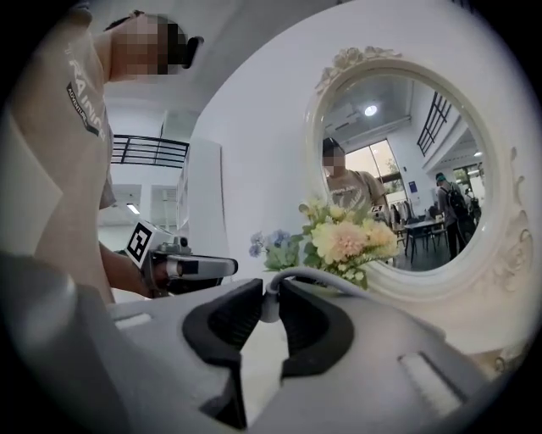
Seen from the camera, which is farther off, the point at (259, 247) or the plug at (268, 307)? the point at (259, 247)
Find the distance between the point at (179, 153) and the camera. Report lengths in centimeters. 280.3cm
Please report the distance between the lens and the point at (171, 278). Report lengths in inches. 6.3in
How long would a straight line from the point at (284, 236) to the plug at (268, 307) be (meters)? 0.288m
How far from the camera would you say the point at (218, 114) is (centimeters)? 117.3cm
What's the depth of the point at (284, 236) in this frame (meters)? 0.384m
